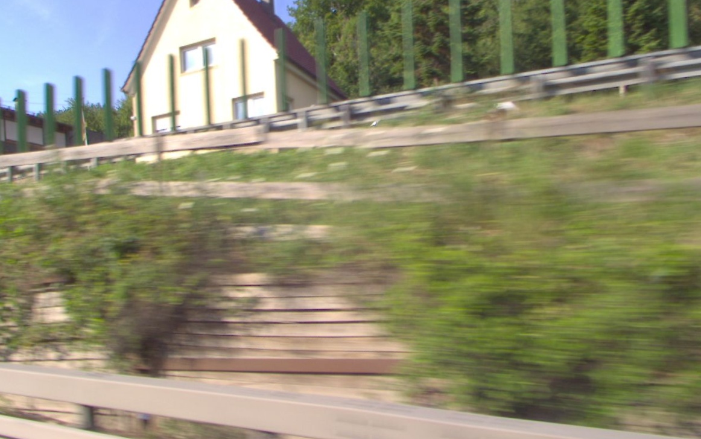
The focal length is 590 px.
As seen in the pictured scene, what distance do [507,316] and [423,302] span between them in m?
0.56

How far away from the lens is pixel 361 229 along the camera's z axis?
15.2 feet

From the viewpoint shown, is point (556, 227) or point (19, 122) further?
point (19, 122)

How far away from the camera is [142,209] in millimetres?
6209

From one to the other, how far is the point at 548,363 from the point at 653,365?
0.56m

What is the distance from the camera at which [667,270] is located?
3399 millimetres

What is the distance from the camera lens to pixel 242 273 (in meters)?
4.96

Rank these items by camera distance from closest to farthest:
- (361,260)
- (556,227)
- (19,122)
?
1. (556,227)
2. (361,260)
3. (19,122)

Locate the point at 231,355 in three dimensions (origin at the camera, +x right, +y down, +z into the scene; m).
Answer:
(-1.03, 1.13, 5.02)

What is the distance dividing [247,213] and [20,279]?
2.30 m

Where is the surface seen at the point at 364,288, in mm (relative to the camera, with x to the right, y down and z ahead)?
(100, 490, 4355)

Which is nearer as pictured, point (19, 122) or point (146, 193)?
point (146, 193)

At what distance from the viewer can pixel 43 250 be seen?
6259 mm

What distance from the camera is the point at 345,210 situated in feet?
15.5

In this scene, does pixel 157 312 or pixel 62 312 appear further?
pixel 62 312

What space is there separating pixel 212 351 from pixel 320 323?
3.69ft

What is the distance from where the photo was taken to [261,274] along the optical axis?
486 centimetres

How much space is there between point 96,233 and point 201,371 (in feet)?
5.42

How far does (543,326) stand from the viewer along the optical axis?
145 inches

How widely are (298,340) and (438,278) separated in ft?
4.35

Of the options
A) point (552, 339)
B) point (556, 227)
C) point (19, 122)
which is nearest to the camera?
point (552, 339)

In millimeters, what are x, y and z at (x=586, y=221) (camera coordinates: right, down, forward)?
(1577, 21, 4032)

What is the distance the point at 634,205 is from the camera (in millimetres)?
3922
